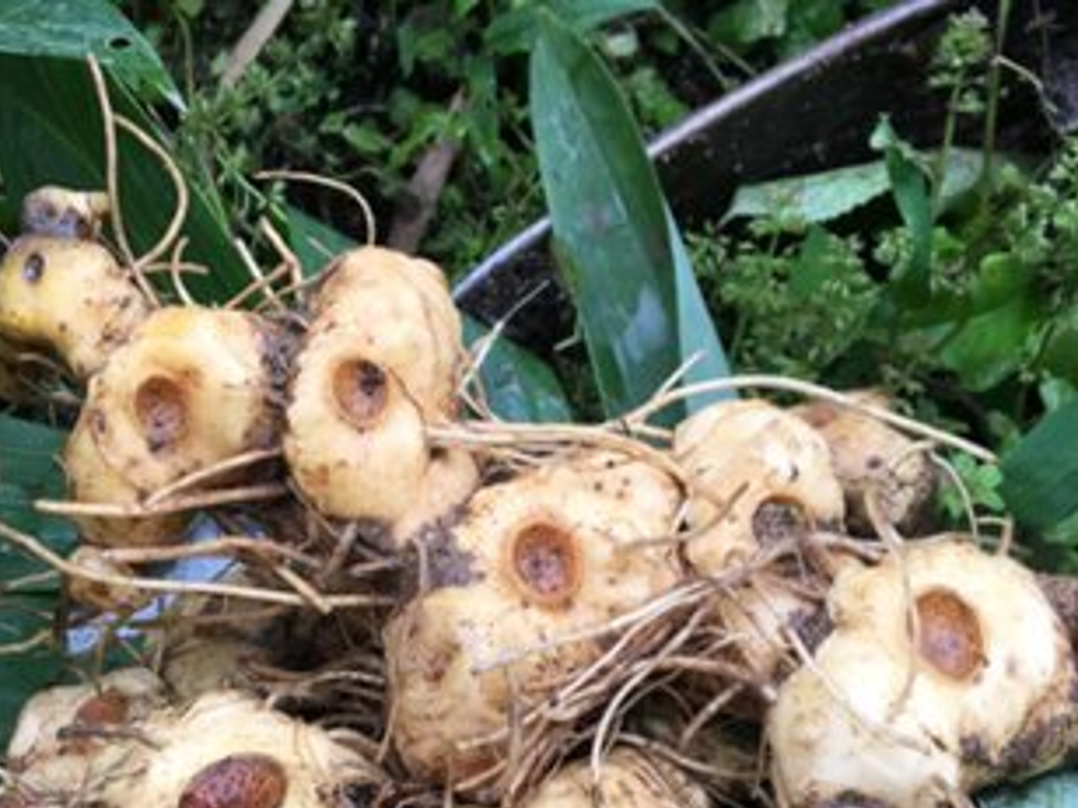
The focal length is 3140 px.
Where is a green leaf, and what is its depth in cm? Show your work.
Position in the image: (614, 232)
Edges: (547, 19), (673, 417)
Size in pixels = sqrt((673 - 547)^2 + (417 - 19)^2) = 417 px
Real size: about 11.5 cm
Depth = focal length * real size / size in pixels = 3140 * 11.5 / 417 = 86.6 cm
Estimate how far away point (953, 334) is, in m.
0.909
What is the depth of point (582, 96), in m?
0.867
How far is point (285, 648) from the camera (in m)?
0.794
